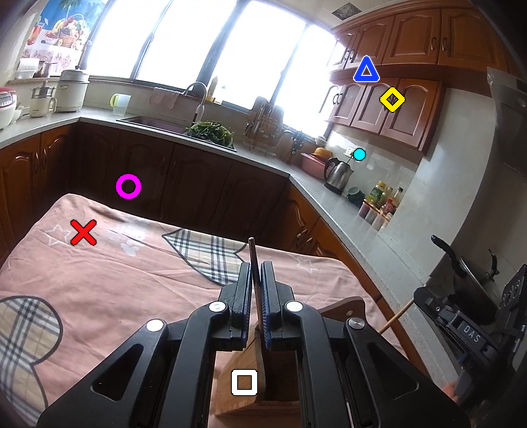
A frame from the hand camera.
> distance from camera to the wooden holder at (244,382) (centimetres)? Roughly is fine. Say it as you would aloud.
twelve centimetres
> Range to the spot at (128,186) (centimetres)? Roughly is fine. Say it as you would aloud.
one hundred nine centimetres
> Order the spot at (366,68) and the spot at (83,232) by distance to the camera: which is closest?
the spot at (83,232)
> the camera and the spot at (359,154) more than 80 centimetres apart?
yes
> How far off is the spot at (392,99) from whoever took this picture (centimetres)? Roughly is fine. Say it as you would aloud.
eighty-one centimetres
